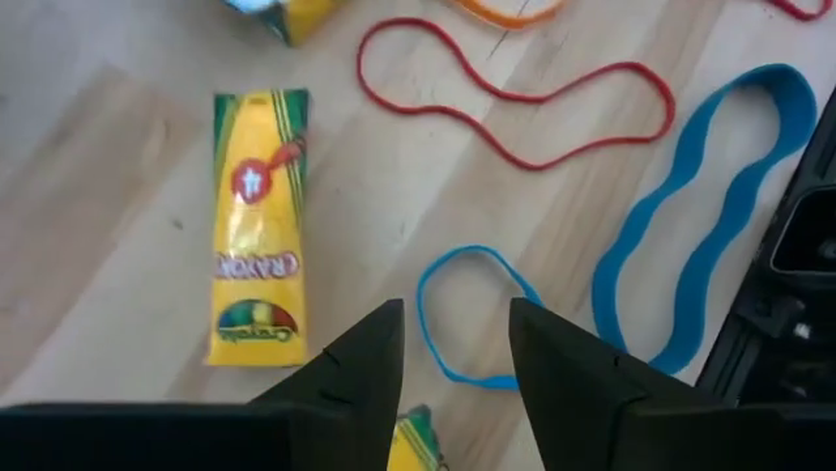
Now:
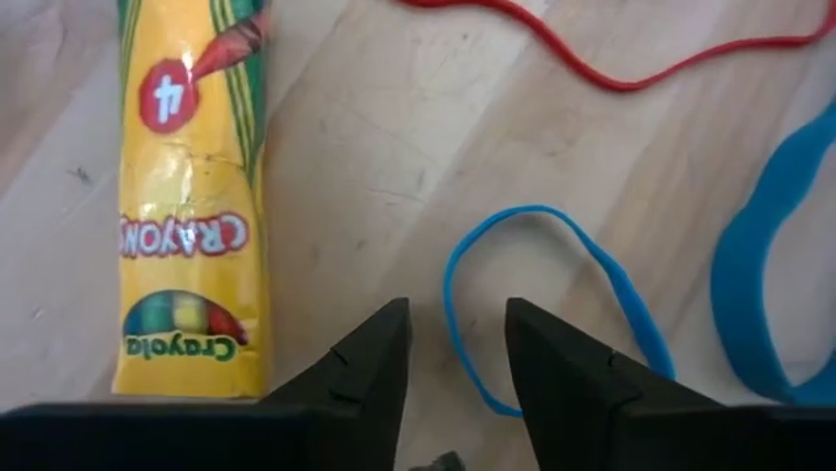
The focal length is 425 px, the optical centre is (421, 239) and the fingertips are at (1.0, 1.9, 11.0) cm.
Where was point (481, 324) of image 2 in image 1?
[441, 322]
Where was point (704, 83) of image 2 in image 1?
[586, 165]
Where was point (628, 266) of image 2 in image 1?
[537, 286]
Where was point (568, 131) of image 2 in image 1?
[499, 196]
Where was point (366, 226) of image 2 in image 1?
[367, 258]
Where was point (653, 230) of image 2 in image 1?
[554, 262]
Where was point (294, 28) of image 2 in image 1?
[320, 128]
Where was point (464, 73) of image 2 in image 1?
[430, 158]
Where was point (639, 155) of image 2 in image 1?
[544, 212]
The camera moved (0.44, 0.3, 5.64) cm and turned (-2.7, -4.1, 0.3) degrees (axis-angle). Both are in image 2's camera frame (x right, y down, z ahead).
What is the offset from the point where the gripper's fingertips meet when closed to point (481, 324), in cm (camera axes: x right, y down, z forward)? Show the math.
Match in image 1: (441, 322)
Lens distortion: small
With the camera's turn undone = (441, 322) rotated by (2.7, 4.1, -0.3) degrees = (472, 302)
Parallax in y = 302 - 324 = -22 px
Pixels from centre = 302 - 239 = 63 px
Depth = (focal length * move down - pixels from centre * move ahead) / parallax = (425 * 0.3 - 63 * 5.64) / (-22) = (127.5 - 355.32) / (-22) = -227.82 / (-22) = 10.4 cm
Right of the camera = (x - centre x) * depth / focal length = (481 - 421) * 10.4 / 425 = 1.5 cm
Down from the camera = (y - centre y) * depth / focal length = (324 - 239) * 10.4 / 425 = 2.1 cm
From the fingertips = (right, down, depth) - fingertips = (1.5, 2.1, 10.4) - (1.0, 1.9, 11.0) = (0.5, 0.2, -0.6) cm
Between the fingers? yes
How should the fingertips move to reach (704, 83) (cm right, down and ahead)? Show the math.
Match in image 1: (586, 165)
Lens distortion: small
With the camera's turn undone = (586, 165) rotated by (2.7, 4.1, -0.3) degrees = (623, 141)
Parallax in x = 623 - 704 = -81 px
Pixels from centre = 623 - 421 = 202 px
Depth = (focal length * move right - pixels from centre * move ahead) / parallax = (425 * 0.44 - 202 * 5.64) / (-81) = (187 - 1139.28) / (-81) = -952.28 / (-81) = 11.8 cm
Right of the camera ~ 8.0 cm
Down from the camera ~ -4.4 cm
From the fingertips = (right, down, depth) - fingertips = (8.0, -4.4, 11.8) - (1.0, 1.9, 11.0) = (7.0, -6.3, 0.8) cm
Between the fingers? no
